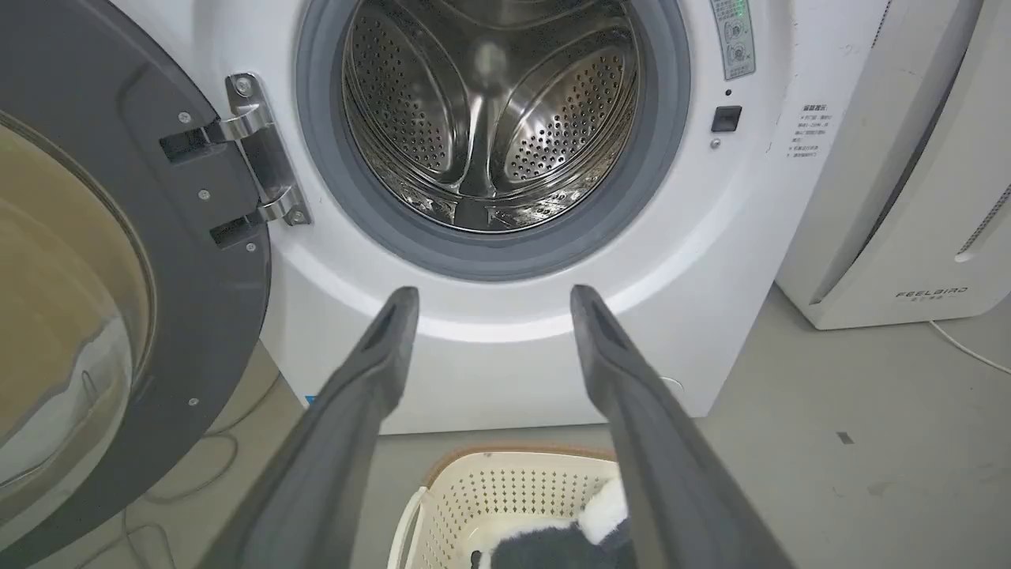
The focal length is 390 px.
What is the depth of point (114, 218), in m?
0.260
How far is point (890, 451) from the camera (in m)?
0.555
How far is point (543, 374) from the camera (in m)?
0.520
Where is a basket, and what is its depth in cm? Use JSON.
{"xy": [490, 498], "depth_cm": 50.5}
